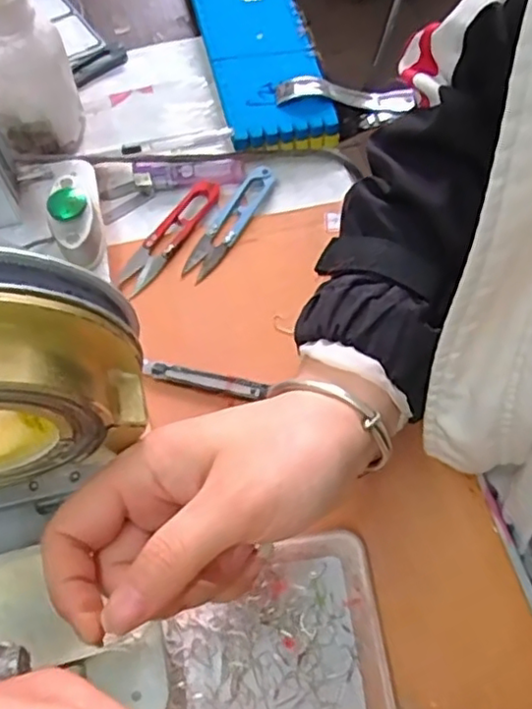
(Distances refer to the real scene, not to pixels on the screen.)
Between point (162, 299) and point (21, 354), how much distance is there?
0.689ft

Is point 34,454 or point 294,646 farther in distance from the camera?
point 294,646

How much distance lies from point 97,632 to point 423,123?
0.27 metres

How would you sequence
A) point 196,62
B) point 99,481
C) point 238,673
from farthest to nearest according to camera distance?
point 196,62
point 238,673
point 99,481

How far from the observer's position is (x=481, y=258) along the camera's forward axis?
223 mm

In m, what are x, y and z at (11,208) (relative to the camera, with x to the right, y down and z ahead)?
(-0.166, -0.096, 0.414)

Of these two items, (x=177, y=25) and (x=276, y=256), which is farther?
(x=177, y=25)

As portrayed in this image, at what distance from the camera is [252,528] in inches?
8.92

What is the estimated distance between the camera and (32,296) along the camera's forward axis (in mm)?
193

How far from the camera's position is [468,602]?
1.093 ft

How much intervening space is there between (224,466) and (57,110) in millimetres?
316

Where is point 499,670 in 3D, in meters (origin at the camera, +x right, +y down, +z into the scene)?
(0.114, 0.154, 0.319)

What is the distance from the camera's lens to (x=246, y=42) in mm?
491

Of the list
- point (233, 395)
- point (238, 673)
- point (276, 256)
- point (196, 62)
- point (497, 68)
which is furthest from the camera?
point (196, 62)

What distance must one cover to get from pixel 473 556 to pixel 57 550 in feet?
0.71

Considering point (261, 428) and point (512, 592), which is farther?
point (512, 592)

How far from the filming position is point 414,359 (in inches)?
10.89

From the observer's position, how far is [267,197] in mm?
448

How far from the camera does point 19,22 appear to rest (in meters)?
0.38

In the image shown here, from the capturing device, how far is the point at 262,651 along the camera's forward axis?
0.32m

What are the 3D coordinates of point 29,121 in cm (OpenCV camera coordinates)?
(-16.2, -16.0, 42.8)

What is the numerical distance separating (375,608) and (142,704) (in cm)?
11.9

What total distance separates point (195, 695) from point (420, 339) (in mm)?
201
